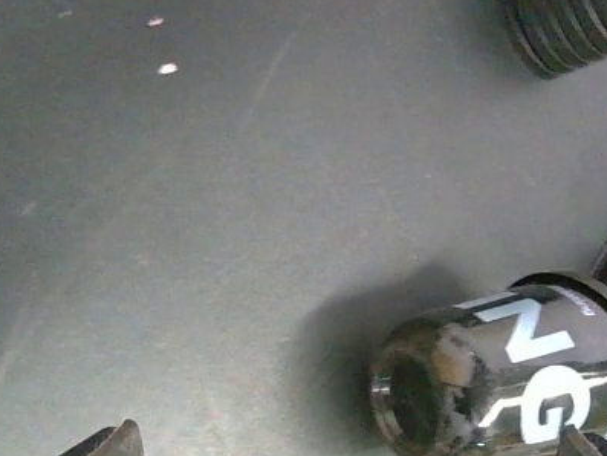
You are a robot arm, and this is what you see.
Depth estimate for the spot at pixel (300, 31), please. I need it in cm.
Looks like 26.9 centimetres.
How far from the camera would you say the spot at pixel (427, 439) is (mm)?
Roughly 215 millimetres from the viewpoint.
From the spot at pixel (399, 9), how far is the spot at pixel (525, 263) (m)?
Straight line: 0.159 metres.
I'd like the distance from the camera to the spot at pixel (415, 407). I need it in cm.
22.1 centimetres.
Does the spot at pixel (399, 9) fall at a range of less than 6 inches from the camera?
No
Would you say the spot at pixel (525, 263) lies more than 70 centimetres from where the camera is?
No
